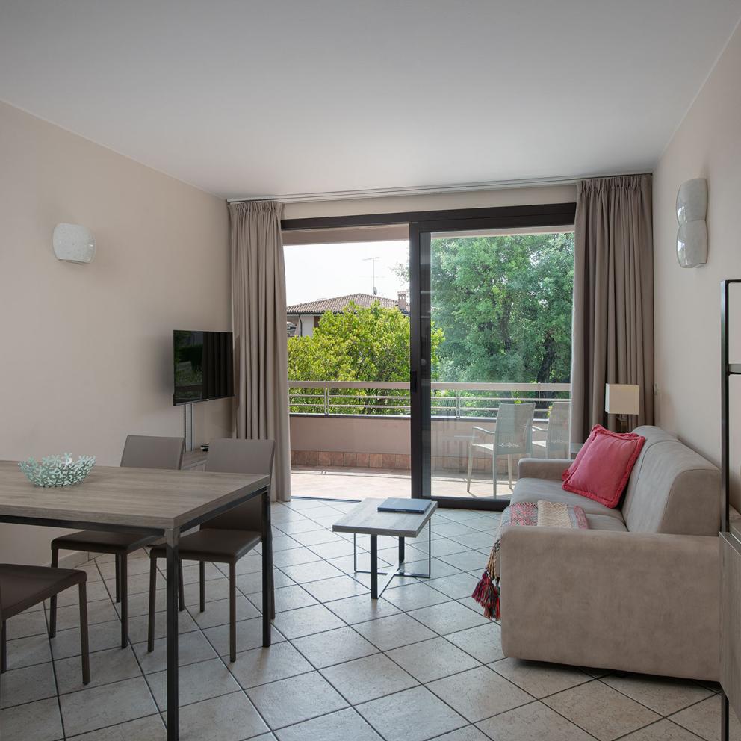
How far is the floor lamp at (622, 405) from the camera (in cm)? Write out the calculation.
Endpoints: (622, 384), (622, 432)
Real size ≈ 34.4 cm
Apparent size = 432 − 384 = 48 px
Focal length ≈ 640 px
Depth = focal length × real size / apparent size = 640 × 34.4 / 48 = 458.7 cm
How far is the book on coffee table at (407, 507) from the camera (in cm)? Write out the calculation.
Endpoints: (378, 505), (430, 507)
Real size ≈ 31.0 cm
Apparent size = √((430 − 378)² + (507 − 505)²) = 52 px
Depth = focal length × real size / apparent size = 640 × 31.0 / 52 = 381.5 cm
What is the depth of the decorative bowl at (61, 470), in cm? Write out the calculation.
Endpoints: (22, 473), (95, 461)
Real size ≈ 31.7 cm
Apparent size = √((95 − 22)² + (473 − 461)²) = 74 px
Depth = focal length × real size / apparent size = 640 × 31.7 / 74 = 274.2 cm
